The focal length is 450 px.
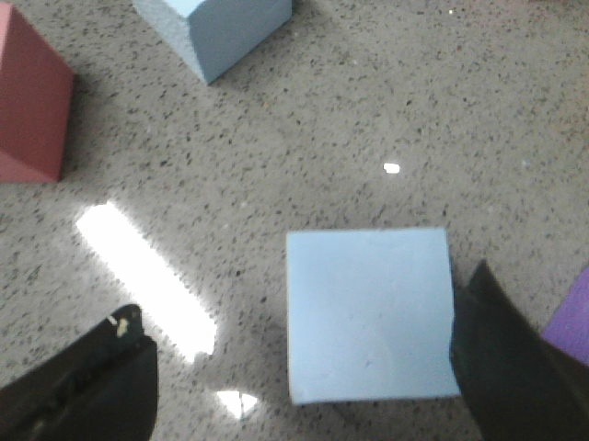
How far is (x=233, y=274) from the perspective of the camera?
8.74 inches

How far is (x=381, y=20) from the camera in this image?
252 millimetres

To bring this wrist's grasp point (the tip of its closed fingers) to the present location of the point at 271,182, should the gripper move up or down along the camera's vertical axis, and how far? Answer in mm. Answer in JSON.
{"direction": "up", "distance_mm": 46}

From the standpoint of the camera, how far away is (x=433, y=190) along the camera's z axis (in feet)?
0.765

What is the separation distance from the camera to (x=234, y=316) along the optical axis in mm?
218

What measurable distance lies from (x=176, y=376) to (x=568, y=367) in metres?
0.174

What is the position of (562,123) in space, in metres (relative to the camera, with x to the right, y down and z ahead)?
(0.143, -0.046, 0.242)

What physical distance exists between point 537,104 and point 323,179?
0.401ft

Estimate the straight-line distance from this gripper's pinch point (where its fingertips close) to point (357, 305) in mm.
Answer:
54

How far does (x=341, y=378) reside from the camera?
0.161 metres

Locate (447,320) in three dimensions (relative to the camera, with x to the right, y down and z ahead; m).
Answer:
(0.057, 0.040, 0.165)

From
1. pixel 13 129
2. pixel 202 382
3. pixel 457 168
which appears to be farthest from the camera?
pixel 457 168

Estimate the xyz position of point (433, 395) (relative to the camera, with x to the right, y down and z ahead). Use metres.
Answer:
(0.050, 0.065, 0.160)

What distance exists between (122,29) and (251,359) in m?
0.187

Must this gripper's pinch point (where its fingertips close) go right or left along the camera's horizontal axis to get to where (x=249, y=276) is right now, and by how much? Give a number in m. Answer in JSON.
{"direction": "left", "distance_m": 0.024}

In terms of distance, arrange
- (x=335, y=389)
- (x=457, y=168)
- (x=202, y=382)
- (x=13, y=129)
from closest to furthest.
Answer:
(x=335, y=389)
(x=13, y=129)
(x=202, y=382)
(x=457, y=168)

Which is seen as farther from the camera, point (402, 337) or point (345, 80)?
point (345, 80)

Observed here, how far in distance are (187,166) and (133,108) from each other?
4.3 centimetres

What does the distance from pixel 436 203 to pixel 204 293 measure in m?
0.125

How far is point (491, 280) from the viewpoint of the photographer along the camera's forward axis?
0.381ft

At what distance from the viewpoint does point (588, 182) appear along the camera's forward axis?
0.235m

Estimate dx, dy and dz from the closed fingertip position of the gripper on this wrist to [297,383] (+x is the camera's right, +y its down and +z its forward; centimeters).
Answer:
(-0.1, 2.9, 4.3)

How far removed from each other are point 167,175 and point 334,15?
12.7cm

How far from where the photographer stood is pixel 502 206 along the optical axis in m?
0.232

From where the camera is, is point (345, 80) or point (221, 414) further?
point (345, 80)

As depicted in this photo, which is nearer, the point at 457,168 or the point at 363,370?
the point at 363,370

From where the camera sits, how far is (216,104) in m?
0.241
